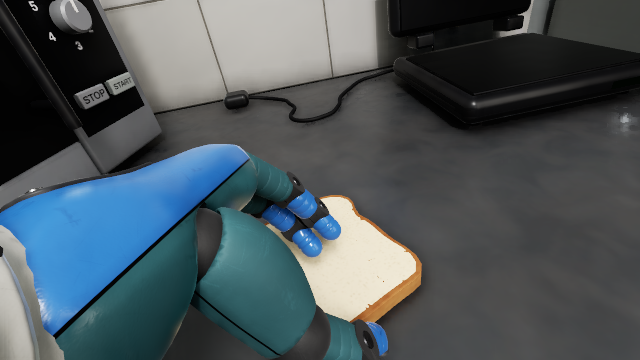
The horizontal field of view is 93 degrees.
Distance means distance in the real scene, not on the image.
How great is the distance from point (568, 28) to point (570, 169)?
0.458m

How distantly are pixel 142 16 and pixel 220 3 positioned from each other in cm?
12.7

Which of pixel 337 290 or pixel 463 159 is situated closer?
pixel 337 290

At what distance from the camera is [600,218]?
0.222 m

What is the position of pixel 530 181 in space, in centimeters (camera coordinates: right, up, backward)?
(18.3, -0.1, -26.6)

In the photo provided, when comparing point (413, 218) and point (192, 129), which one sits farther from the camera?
point (192, 129)

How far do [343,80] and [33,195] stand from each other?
1.832 feet

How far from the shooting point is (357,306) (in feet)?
0.587

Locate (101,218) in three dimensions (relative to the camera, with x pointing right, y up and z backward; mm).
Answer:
(-43, -8, -60)

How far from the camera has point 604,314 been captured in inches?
6.60

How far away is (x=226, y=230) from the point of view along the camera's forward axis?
8.2cm

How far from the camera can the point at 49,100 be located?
283 millimetres

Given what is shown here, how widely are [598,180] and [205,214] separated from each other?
31.4cm

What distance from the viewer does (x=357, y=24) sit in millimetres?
554

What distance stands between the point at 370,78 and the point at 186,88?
34.0cm

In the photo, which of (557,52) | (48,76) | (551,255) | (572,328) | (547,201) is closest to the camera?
(572,328)

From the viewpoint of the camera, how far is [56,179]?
0.315 metres

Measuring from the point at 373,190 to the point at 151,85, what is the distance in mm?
480

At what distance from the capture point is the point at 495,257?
208mm

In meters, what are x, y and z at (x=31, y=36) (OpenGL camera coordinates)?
(-0.277, 0.138, -0.293)

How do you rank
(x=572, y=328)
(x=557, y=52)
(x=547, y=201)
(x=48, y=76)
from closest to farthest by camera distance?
(x=572, y=328) < (x=547, y=201) < (x=48, y=76) < (x=557, y=52)

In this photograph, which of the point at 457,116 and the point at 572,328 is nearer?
the point at 572,328

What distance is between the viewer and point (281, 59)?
22.27 inches
